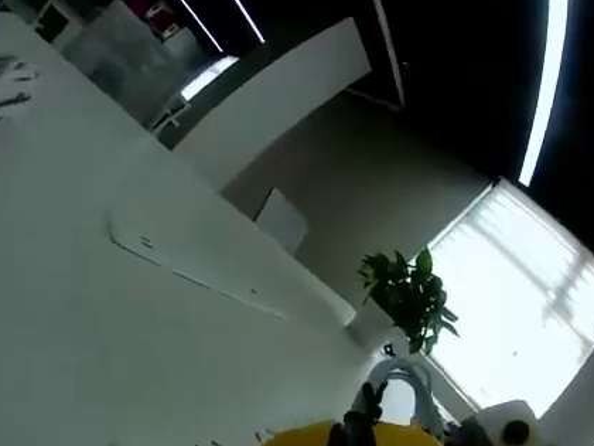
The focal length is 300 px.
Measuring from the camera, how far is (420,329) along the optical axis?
783mm

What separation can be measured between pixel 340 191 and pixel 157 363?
112.25 inches

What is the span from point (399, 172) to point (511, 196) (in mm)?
1120

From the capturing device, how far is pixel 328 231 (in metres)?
2.77

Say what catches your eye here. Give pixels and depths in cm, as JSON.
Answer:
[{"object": "potted plant", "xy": [410, 298], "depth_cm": 81.4}, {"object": "power strip", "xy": [197, 264], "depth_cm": 34.1}]

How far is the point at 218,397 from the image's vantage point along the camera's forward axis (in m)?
0.17

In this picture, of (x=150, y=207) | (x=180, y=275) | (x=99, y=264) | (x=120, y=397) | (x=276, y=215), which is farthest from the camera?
(x=276, y=215)

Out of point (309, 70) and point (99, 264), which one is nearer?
point (99, 264)

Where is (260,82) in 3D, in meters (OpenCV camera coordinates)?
(-0.353, -1.248, 2.445)

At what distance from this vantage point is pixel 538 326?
66.25 inches

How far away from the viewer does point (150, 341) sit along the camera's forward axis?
164 mm

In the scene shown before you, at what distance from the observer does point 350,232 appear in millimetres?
2679

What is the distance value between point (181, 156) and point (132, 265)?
2457mm

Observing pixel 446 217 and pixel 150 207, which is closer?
pixel 150 207

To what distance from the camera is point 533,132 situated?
1.53 meters

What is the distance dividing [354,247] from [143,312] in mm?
2491

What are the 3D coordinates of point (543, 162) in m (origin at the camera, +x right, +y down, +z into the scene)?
(2.106, -0.674, 1.954)

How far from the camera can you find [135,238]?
254mm
